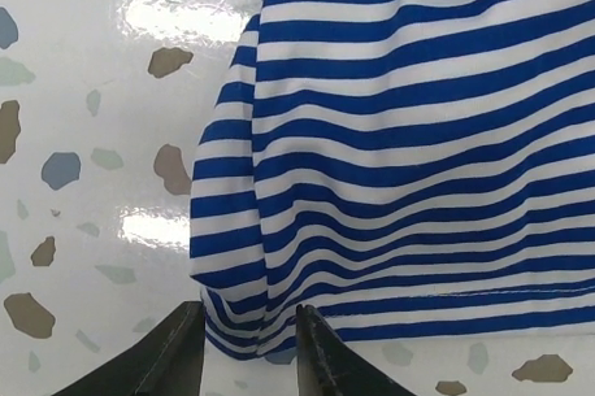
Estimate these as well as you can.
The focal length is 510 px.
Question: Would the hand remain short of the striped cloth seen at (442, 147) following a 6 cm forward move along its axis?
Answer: No

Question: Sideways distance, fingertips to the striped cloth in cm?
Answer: Right 5.2 cm

